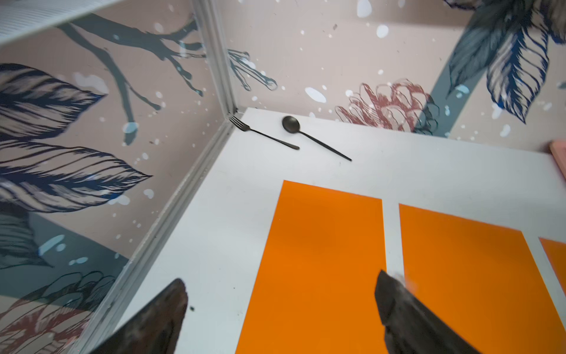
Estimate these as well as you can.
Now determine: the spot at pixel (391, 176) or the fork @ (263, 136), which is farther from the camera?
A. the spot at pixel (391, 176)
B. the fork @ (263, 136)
B
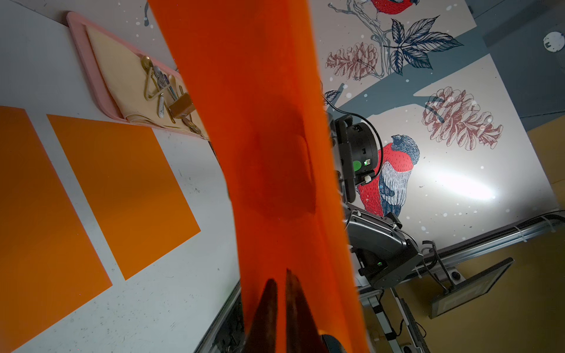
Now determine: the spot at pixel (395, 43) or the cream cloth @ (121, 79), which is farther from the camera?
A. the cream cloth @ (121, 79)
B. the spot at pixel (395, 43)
B
